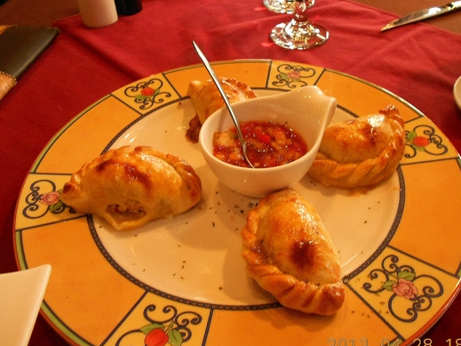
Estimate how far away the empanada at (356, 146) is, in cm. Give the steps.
Edges: (307, 173), (405, 139)
Physical size ≈ 7.4 cm
Apparent size = √((405 − 307)² + (173 − 139)²) = 104 px
Focal length ≈ 400 px
Depth = focal length × physical size ÷ apparent size = 400 × 7.4 ÷ 104 = 28.5 cm
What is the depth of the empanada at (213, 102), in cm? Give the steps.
Edges: (185, 136), (250, 87)
Physical size ≈ 6.5 cm
Apparent size = √((250 − 185)² + (136 − 87)²) = 81 px
Depth = focal length × physical size ÷ apparent size = 400 × 6.5 ÷ 81 = 32.1 cm
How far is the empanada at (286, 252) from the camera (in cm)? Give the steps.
Edges: (272, 193), (330, 315)
Physical size ≈ 7.6 cm
Apparent size = √((330 − 272)² + (315 − 193)²) = 135 px
Depth = focal length × physical size ÷ apparent size = 400 × 7.6 ÷ 135 = 22.5 cm
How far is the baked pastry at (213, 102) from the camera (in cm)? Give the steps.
Edges: (186, 136), (250, 87)
Physical size ≈ 6.5 cm
Apparent size = √((250 − 186)² + (136 − 87)²) = 81 px
Depth = focal length × physical size ÷ apparent size = 400 × 6.5 ÷ 81 = 32.1 cm
